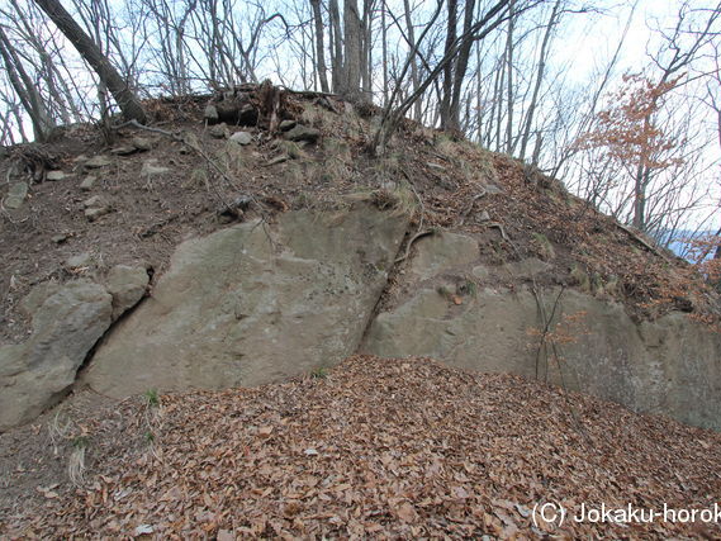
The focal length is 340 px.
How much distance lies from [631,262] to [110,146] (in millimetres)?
7483

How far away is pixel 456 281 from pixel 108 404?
380cm

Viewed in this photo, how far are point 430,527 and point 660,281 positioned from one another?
450 cm

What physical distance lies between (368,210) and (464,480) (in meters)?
3.00

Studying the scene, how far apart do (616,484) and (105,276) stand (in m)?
4.96

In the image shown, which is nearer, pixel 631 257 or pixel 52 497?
pixel 52 497

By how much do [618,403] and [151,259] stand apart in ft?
18.3

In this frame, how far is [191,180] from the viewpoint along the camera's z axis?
14.0 feet

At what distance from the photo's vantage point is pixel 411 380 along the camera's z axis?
3608 millimetres

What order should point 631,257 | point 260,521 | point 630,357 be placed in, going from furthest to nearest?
point 631,257 → point 630,357 → point 260,521

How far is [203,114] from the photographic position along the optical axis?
5.27 metres

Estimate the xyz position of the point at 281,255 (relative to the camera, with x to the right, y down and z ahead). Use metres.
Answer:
(-0.89, -0.17, 3.88)

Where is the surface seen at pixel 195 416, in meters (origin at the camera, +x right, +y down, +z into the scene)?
(-1.44, 1.28, 3.01)

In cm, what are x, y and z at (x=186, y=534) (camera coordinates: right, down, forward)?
(-108, 164, 214)

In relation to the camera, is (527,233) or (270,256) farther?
(527,233)

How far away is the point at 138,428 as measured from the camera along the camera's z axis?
2873mm

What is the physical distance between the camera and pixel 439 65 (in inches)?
152

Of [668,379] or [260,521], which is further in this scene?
[668,379]

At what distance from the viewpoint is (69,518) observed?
91.1 inches

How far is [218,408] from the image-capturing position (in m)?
3.10

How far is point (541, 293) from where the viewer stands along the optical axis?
4247mm

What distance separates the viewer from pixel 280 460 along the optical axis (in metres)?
2.61

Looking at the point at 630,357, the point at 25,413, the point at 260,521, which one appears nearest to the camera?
the point at 260,521
